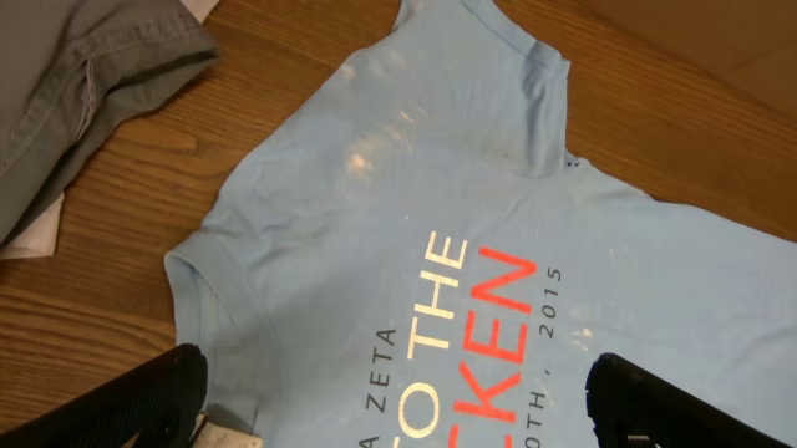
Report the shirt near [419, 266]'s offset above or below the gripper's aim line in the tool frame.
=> Down: 93 mm.
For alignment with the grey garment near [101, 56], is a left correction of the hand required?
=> Yes.
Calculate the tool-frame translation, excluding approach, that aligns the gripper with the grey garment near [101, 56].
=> Left: 156 mm, up: 59 mm.
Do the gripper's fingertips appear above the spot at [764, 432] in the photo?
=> Yes.
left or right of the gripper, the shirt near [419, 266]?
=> Right.
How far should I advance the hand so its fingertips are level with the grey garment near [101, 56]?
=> 156 mm.
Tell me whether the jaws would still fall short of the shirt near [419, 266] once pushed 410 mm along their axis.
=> No.
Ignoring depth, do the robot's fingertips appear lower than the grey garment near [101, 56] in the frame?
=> Yes.
